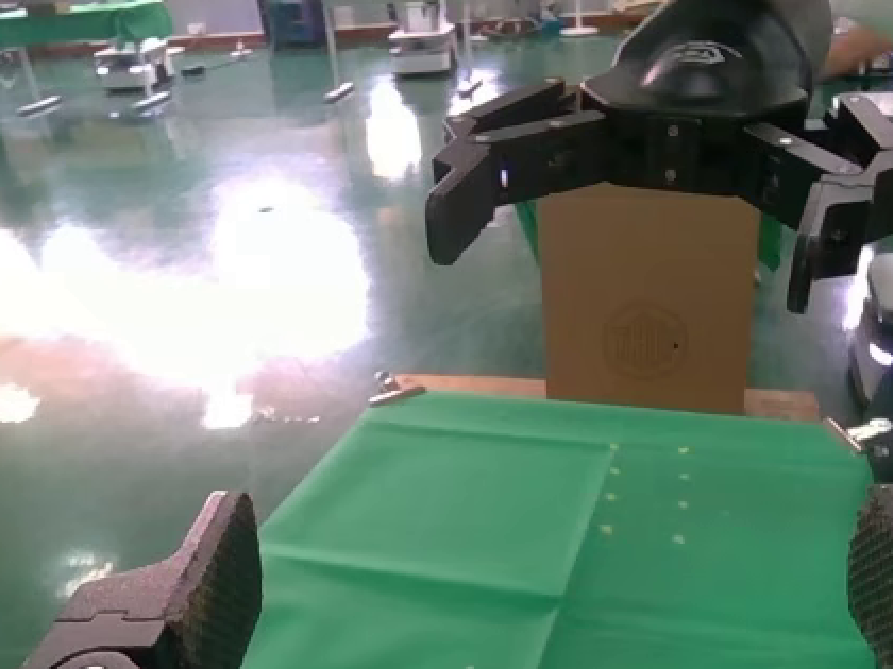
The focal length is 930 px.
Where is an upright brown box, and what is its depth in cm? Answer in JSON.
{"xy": [645, 300], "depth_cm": 166.2}
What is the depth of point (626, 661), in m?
0.763
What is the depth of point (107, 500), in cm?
222.8
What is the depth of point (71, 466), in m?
2.356
